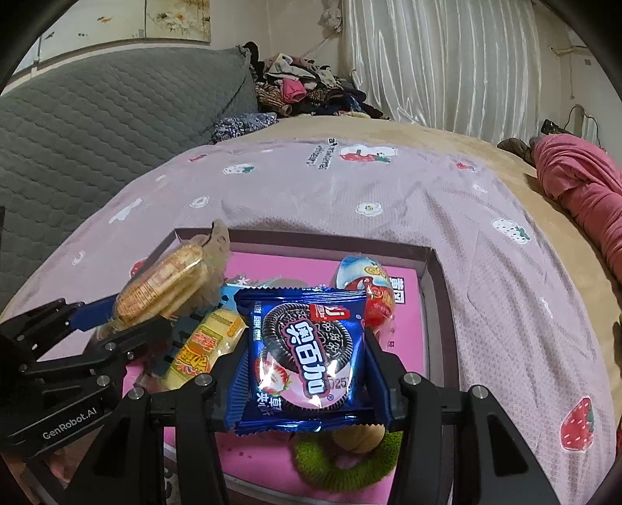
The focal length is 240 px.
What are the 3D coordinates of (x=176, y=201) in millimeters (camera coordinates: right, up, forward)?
(-249, 133, 387)

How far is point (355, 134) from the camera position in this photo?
0.76 meters

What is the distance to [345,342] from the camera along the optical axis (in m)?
0.10

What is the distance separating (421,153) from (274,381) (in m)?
0.66

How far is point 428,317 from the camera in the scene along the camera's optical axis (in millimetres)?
183

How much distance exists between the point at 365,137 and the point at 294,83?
0.98 meters

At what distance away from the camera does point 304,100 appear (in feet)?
4.21

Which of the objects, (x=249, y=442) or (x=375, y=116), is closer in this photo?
(x=249, y=442)

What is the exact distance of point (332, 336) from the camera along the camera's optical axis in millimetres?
102

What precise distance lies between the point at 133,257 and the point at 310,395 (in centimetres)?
33.1

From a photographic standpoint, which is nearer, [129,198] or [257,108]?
[129,198]

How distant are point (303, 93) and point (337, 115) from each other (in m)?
0.27

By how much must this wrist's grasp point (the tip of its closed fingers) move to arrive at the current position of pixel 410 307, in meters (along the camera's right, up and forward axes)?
(0.088, 0.005, 0.065)

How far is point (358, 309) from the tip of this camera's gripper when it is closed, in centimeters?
3.3

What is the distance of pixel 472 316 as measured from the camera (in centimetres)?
18.1

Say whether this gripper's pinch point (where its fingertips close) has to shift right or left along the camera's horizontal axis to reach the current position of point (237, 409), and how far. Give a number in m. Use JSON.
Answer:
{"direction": "left", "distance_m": 0.026}

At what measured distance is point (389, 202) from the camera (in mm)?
318

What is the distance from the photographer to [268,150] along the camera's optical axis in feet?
1.83

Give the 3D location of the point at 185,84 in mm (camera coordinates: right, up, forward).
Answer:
(-542, 822, 693)

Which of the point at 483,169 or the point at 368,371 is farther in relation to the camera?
the point at 483,169

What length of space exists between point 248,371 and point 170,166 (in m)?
0.71

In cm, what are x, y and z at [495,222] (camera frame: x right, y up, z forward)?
(29.2, 7.8, 28.4)

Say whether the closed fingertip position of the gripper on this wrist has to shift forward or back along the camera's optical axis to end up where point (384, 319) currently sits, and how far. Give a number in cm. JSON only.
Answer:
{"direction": "forward", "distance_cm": 2.3}

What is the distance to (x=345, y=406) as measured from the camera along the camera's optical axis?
83 millimetres

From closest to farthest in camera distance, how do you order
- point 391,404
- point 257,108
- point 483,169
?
point 391,404 < point 483,169 < point 257,108

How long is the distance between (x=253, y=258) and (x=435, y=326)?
0.19 m

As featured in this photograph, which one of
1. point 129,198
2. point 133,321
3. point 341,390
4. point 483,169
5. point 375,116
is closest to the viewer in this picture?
point 341,390
